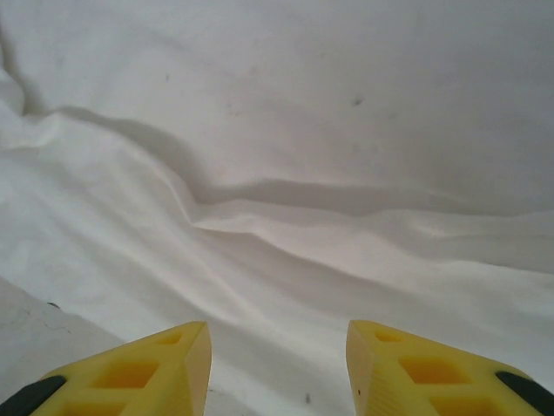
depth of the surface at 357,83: 14.0 centimetres.
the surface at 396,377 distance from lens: 6.2 centimetres.
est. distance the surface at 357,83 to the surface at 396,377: 11.4 centimetres.
